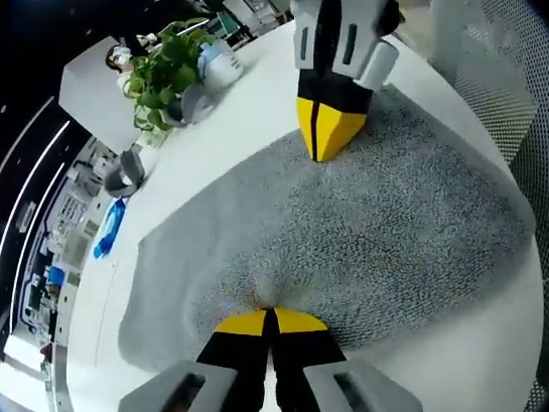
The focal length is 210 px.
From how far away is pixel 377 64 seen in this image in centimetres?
8.5

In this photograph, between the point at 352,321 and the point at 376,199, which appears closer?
the point at 352,321

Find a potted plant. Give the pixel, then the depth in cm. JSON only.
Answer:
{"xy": [166, 75], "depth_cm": 45.5}

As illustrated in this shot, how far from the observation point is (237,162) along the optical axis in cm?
25.1

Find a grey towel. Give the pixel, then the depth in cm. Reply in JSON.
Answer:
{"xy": [367, 239], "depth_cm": 10.6}

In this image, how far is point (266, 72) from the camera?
43.4 cm

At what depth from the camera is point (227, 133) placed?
32.6cm

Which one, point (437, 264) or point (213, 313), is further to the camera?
point (213, 313)

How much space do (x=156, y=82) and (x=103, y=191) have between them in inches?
96.41

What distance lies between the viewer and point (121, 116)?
2.35 m

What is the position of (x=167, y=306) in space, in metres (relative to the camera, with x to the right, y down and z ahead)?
(-0.099, 0.092, 0.163)

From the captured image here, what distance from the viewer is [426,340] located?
2.67 inches

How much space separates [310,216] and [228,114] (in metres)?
0.33

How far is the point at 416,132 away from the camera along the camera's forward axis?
120 mm

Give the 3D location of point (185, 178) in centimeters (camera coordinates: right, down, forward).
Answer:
(-14.2, -4.4, 32.0)

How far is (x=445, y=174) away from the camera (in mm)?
96

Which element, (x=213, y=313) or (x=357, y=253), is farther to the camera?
(x=213, y=313)

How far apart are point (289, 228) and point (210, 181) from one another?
0.544ft

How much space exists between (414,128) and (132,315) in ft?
1.16
